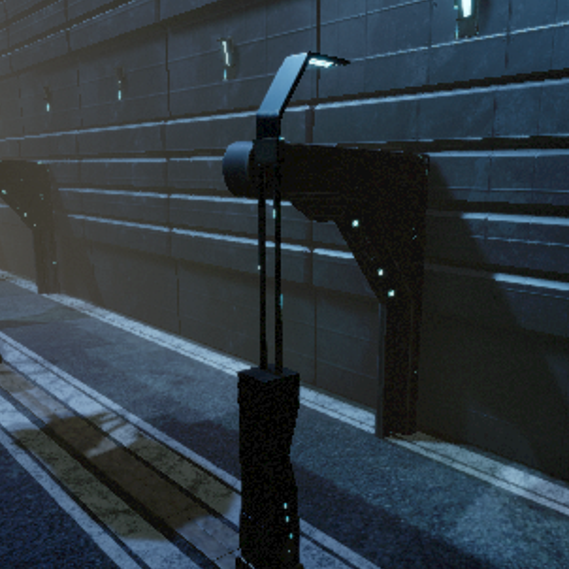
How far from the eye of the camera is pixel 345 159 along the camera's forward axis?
885 centimetres

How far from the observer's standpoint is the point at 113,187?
2001 cm

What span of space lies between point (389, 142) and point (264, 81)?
416 centimetres

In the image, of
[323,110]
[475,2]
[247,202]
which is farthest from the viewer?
[247,202]

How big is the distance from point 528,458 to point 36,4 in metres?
22.3

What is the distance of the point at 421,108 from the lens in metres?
10.0

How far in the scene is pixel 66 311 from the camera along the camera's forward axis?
2142cm

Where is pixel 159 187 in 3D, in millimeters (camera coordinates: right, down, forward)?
(-3330, -2607, 17543)

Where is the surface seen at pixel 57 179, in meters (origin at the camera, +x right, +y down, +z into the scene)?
(-8.04, -3.68, 23.52)

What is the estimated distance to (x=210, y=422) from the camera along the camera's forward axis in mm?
11440

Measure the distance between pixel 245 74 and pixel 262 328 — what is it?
30.7 ft

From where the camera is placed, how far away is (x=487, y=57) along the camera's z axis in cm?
921

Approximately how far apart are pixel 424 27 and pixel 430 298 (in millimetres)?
4495

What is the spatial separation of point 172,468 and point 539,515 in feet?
18.4

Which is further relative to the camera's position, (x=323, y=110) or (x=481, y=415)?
(x=323, y=110)

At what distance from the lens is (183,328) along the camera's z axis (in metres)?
17.8

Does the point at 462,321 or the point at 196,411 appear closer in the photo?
the point at 462,321

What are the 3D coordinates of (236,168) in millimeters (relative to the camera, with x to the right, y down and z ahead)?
(-558, -1454, 8017)

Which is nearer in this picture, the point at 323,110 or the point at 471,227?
the point at 471,227

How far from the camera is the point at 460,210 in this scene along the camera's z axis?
982 centimetres

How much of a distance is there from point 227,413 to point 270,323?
10.1 ft

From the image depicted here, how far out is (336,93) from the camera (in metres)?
11.9

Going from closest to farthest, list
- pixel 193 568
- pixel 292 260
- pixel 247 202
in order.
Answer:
pixel 193 568, pixel 292 260, pixel 247 202
